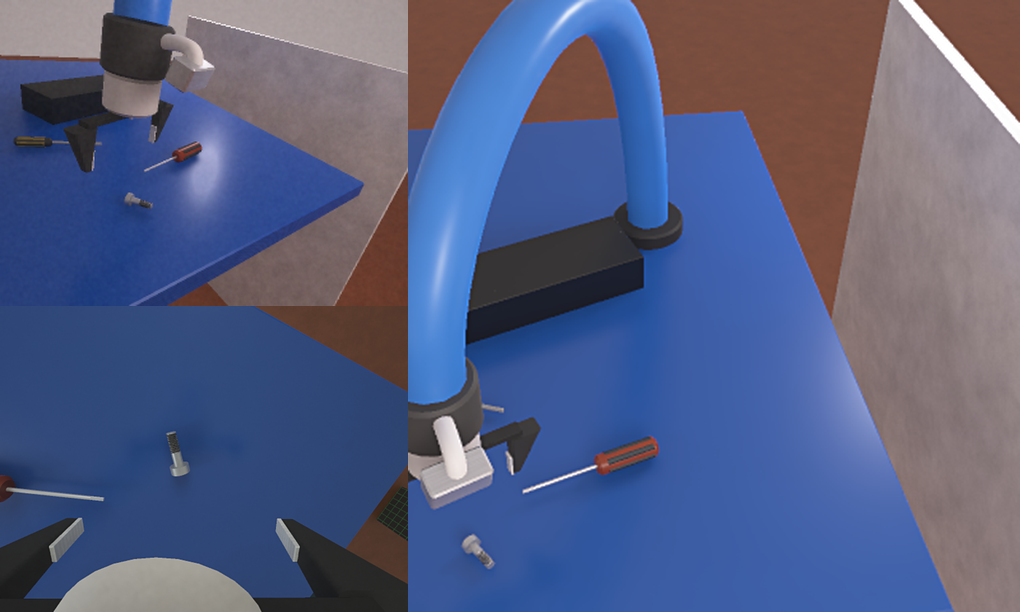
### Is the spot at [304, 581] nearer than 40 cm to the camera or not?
Yes

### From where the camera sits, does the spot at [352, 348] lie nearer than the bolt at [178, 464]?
No

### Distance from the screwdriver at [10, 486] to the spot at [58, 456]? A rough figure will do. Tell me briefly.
Roughly 4 cm.

